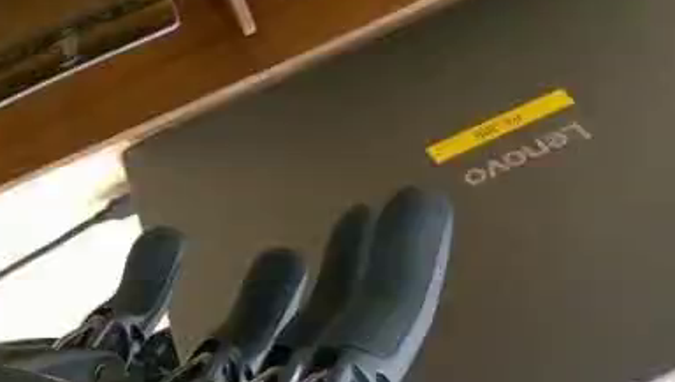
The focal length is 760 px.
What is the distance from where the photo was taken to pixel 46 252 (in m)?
0.47

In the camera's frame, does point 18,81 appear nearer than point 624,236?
Yes

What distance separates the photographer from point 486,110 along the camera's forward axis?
14.84 inches

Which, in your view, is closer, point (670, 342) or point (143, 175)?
point (670, 342)

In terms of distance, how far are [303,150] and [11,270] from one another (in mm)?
224

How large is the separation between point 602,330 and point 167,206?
0.664ft

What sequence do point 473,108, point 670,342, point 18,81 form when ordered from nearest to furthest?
point 18,81 < point 670,342 < point 473,108

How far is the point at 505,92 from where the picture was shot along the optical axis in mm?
382

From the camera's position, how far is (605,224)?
0.32 meters

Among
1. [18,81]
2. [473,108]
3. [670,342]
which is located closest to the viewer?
[18,81]

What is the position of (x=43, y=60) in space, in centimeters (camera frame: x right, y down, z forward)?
(-7.1, -3.1, 18.0)

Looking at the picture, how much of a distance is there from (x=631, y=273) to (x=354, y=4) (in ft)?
0.51

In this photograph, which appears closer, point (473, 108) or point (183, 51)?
point (183, 51)

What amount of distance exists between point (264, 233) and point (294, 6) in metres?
0.14

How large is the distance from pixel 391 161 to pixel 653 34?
14.9 cm

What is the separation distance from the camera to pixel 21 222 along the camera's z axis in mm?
443

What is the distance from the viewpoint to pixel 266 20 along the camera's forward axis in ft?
0.74

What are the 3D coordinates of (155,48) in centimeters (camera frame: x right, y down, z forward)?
(-5.4, -4.2, 22.5)

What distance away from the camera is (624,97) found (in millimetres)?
365

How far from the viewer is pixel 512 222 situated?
0.33 metres

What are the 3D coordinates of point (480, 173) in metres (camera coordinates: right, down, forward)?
(0.064, -0.008, 0.348)

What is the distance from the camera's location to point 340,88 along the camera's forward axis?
0.41 meters

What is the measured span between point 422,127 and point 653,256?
124 millimetres
